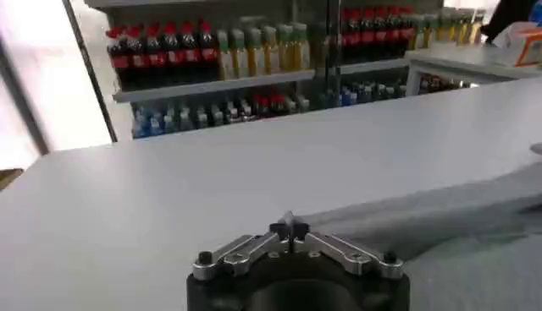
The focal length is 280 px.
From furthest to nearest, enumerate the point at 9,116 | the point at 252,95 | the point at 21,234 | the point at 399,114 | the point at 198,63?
the point at 9,116, the point at 252,95, the point at 198,63, the point at 399,114, the point at 21,234

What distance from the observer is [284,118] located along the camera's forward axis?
1.804 ft

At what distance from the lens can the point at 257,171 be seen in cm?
37.6

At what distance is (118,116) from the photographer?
5.508 ft

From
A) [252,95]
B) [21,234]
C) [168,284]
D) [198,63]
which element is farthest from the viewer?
[252,95]

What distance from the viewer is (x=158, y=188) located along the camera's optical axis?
1.156 feet

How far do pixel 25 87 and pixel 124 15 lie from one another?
0.84m

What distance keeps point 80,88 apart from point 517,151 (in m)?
2.05

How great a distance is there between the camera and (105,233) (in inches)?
11.10

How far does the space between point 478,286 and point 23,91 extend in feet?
7.20

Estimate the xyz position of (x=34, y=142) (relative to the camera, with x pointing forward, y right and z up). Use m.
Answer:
(1.731, -1.485, 0.105)

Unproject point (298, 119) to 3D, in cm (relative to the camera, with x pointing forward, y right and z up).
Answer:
(54.0, 5.1, 7.7)

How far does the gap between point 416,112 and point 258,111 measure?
89.9 centimetres

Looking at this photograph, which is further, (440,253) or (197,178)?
(197,178)

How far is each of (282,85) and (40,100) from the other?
146.7 centimetres

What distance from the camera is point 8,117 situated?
167.7 cm

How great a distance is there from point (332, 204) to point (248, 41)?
1.12m

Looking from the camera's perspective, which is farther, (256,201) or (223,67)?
(223,67)

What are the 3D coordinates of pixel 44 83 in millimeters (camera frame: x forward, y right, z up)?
(1643, -1348, 451)

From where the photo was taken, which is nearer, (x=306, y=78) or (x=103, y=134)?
(x=306, y=78)

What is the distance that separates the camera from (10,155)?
5.805 ft

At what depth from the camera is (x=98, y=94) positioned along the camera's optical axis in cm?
105.3

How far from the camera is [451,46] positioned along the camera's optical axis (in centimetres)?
112.8
